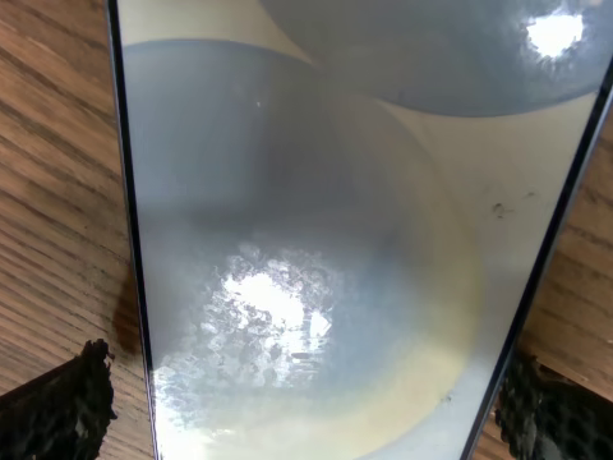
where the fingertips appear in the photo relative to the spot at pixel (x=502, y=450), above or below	above
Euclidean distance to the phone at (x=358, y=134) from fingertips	5.6 centimeters
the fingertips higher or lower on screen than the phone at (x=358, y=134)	lower
